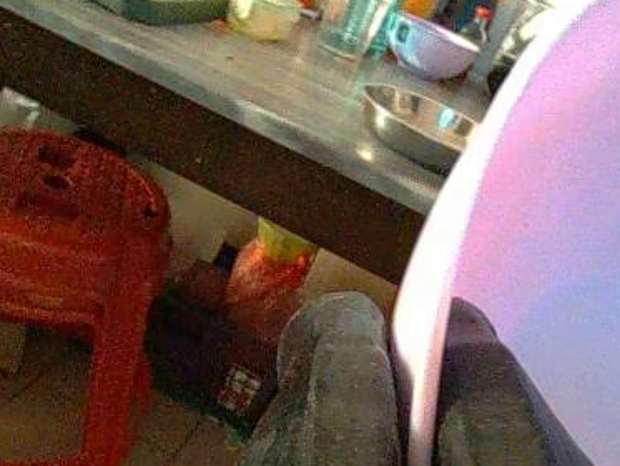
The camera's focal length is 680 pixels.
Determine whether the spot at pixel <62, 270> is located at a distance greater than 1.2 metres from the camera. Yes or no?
no

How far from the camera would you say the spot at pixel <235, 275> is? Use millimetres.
around 1200 millimetres

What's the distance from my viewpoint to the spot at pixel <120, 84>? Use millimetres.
around 559 millimetres

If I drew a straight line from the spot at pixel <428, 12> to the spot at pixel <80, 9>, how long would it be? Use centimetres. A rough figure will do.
around 62 centimetres

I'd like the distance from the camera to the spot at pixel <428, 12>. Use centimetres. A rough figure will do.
around 107 centimetres

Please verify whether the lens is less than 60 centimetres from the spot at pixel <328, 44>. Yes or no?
no

